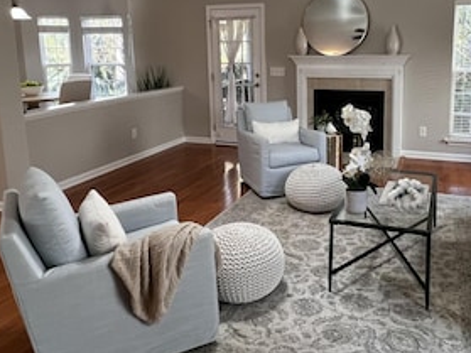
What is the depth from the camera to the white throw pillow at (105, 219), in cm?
207.8
